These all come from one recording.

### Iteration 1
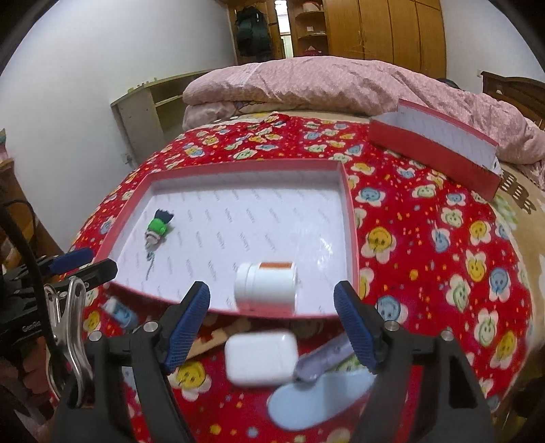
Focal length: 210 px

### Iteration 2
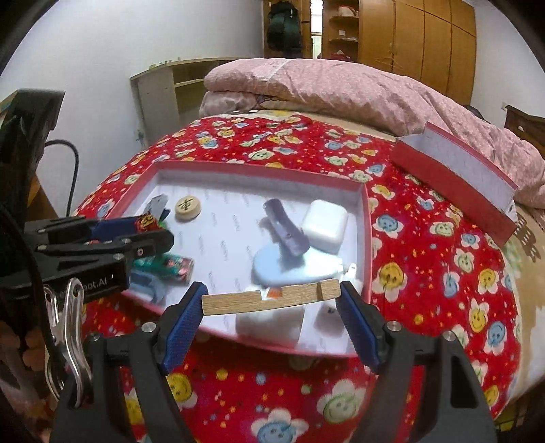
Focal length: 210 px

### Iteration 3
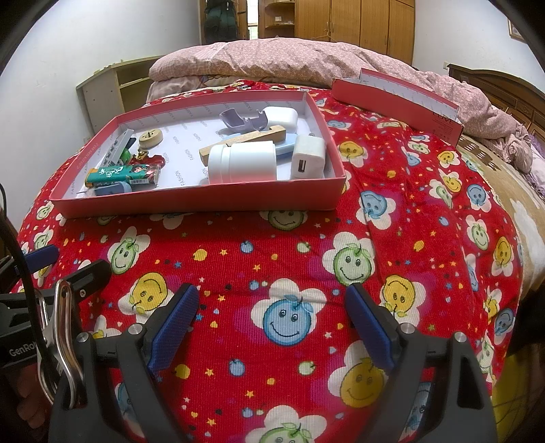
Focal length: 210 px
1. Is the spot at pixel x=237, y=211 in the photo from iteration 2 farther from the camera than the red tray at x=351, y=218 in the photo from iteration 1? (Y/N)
Y.
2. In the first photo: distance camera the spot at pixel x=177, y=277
19.5 cm.
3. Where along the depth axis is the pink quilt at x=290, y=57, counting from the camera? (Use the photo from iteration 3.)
54.0 cm.
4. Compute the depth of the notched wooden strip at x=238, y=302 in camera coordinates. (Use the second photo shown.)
10.4 cm.
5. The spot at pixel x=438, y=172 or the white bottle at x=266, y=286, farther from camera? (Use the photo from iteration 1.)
The spot at pixel x=438, y=172.
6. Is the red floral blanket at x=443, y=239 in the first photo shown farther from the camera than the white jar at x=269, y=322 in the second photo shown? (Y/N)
Y.
